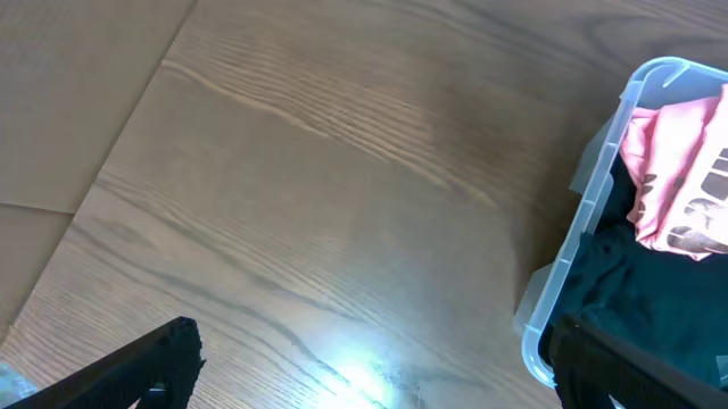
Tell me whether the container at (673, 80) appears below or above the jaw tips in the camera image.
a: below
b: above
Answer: b
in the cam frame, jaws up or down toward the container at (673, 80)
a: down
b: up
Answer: b
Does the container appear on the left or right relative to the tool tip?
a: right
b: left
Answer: a
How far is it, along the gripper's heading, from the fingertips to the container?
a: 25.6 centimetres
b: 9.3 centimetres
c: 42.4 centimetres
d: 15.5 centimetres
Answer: a
